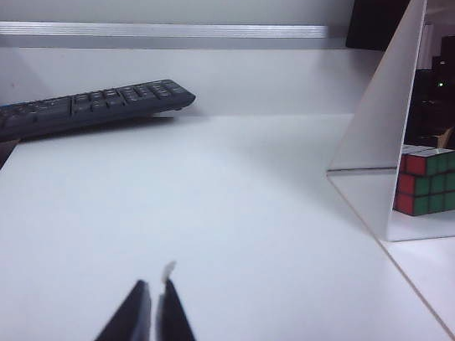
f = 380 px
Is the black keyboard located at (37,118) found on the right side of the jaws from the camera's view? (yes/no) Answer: No.
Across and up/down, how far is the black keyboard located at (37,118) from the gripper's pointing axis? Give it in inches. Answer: 7.0 to the left; 4.5 down
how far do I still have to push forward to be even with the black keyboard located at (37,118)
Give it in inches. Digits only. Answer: 13.3
